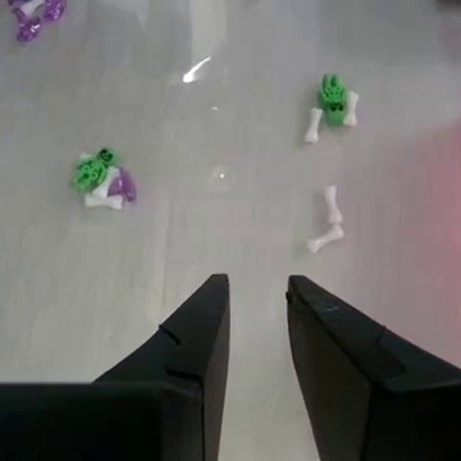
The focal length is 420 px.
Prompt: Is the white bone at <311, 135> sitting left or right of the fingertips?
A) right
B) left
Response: A) right

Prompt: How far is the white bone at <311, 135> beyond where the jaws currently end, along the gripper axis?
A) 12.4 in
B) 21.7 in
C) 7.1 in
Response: C) 7.1 in

